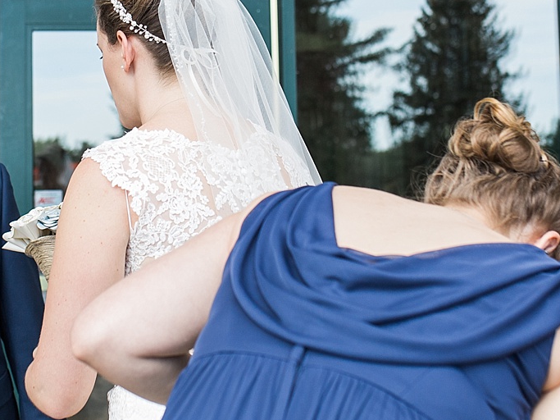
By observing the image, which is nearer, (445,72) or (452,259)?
(452,259)

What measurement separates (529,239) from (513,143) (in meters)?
0.16

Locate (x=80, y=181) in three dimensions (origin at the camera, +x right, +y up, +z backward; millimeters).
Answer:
(-430, 62, -2011)

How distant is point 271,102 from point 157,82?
1.09ft

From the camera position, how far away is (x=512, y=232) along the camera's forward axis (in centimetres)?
156

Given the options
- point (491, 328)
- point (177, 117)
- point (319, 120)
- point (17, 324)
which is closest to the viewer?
point (491, 328)

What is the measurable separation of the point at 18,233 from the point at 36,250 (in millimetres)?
73

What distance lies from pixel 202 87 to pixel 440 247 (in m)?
1.03

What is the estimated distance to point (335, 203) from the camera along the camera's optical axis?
1356 millimetres

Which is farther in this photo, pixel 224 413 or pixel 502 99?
pixel 502 99

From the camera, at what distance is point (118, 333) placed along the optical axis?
1434mm

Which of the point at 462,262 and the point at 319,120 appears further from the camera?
the point at 319,120

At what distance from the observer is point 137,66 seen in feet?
7.16

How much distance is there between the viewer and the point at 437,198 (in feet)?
5.33

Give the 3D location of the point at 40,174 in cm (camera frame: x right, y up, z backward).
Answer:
(-113, 17, -440)

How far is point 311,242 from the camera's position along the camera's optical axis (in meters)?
1.30

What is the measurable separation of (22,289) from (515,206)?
1.64 metres

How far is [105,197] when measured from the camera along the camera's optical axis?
1990 millimetres

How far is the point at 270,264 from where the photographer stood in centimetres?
130

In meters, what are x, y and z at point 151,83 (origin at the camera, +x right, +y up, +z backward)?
(-0.30, 0.30, -2.18)

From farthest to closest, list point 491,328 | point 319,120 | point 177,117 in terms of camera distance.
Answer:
point 319,120 → point 177,117 → point 491,328

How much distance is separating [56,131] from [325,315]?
3.41m

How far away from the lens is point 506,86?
15.9ft
